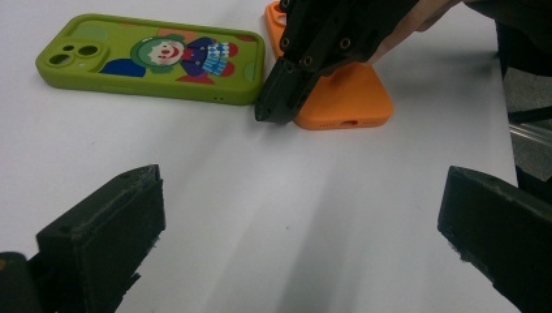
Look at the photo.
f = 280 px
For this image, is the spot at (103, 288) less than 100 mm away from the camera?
Yes.

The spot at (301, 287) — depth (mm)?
Approximately 132 mm.

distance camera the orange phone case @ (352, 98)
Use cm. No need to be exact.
Approximately 20 cm.

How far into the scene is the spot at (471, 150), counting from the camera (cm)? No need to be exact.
Approximately 20 cm.

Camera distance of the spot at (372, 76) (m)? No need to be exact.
Approximately 0.22 m.

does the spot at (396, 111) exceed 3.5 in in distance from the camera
Yes.

